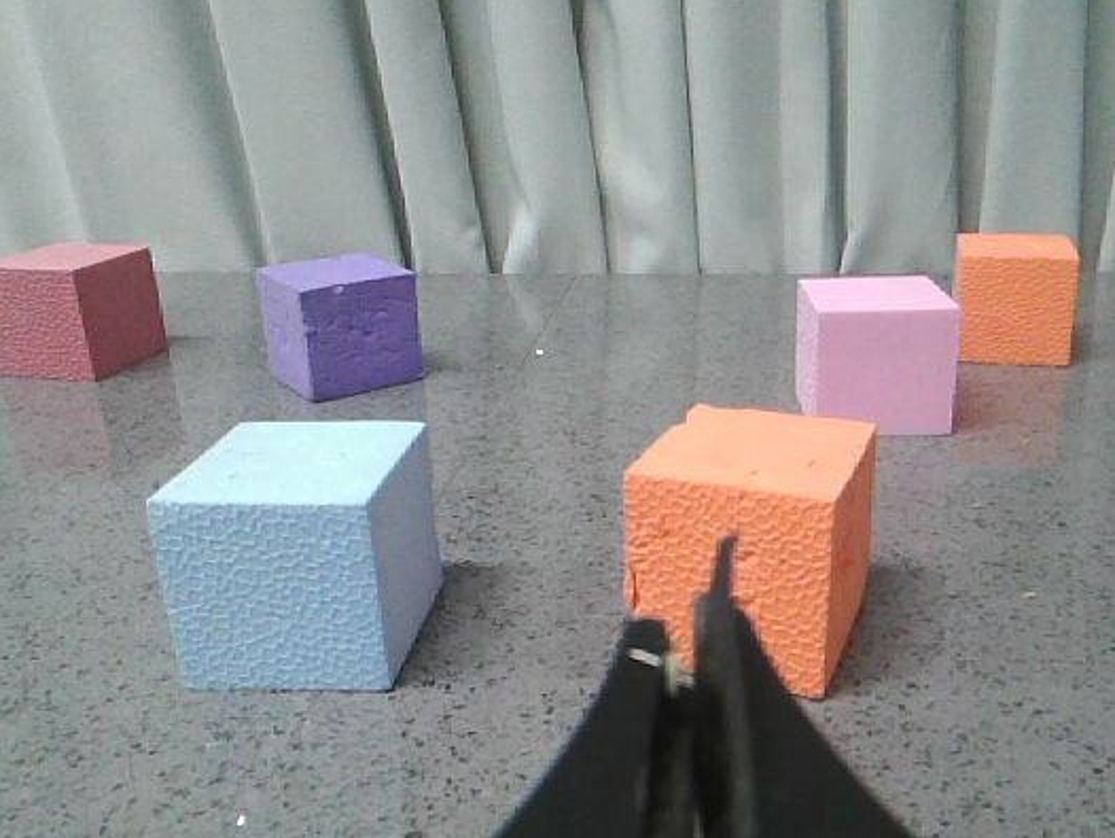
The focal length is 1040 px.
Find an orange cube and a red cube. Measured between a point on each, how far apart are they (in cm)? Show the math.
Orange cube: pixel (1012, 278), depth ≈ 54.5 cm
Red cube: pixel (79, 315), depth ≈ 54.0 cm
Offset in the image plane ≈ 48.1 cm
Depth offset = 54.5 − 54.0 = 0.5 cm
Total distance = √(offset in the image plane² + depth offset²) = √(48.1² + 0.5²) = 48.1 cm
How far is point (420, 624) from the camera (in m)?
0.323
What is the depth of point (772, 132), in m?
0.750
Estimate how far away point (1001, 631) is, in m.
0.318
